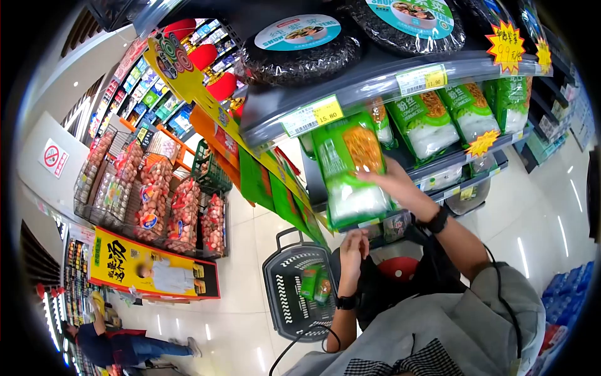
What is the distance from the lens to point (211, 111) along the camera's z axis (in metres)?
0.22

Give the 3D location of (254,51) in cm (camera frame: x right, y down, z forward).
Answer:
(-8.2, -21.0, 21.7)

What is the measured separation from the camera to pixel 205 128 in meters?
0.20

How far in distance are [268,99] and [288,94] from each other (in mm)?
44

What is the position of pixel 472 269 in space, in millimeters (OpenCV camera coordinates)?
(326, 151, 260)

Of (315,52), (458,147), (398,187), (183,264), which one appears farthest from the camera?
(183,264)

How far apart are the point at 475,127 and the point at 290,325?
1158 millimetres

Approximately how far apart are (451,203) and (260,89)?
104.7 cm

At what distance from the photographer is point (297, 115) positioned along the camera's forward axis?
253mm

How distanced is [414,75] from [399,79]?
0.086 feet

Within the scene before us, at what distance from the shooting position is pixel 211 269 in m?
1.52

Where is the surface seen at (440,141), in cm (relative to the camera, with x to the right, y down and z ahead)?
(33.8, -13.8, 40.2)

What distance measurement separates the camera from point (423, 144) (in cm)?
41.5

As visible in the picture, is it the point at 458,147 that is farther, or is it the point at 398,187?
the point at 458,147

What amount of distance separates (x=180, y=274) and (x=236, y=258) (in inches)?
21.15

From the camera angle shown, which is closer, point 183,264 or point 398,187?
point 398,187

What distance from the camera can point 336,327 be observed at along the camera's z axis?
0.39 meters

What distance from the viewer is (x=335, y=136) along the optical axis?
36.8cm

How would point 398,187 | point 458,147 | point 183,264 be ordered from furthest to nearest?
point 183,264 → point 458,147 → point 398,187

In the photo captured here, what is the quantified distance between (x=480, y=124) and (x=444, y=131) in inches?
5.53

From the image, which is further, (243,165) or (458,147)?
(458,147)

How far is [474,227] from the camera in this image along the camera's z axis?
1016 millimetres

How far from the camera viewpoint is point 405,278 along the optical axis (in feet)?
2.18
